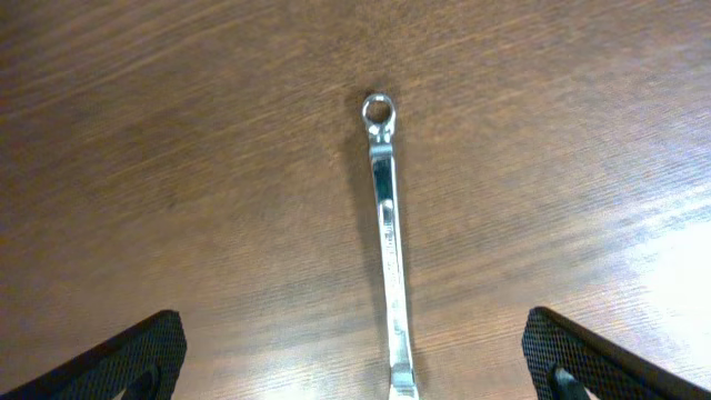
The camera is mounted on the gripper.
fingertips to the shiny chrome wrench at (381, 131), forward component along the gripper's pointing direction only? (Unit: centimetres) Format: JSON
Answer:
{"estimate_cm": 9}
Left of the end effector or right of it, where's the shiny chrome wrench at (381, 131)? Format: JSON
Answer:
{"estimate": "right"}
